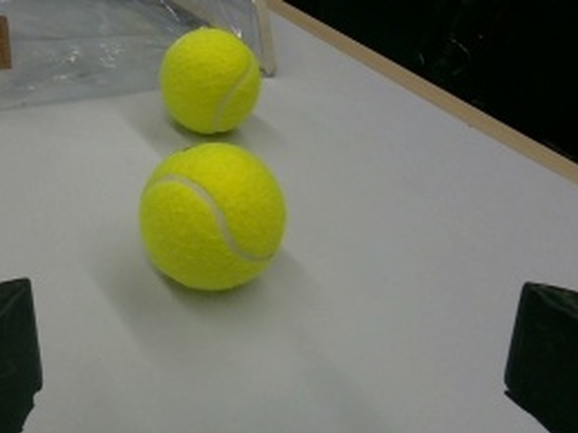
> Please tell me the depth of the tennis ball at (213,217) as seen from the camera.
19.3cm
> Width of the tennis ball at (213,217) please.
6.2cm
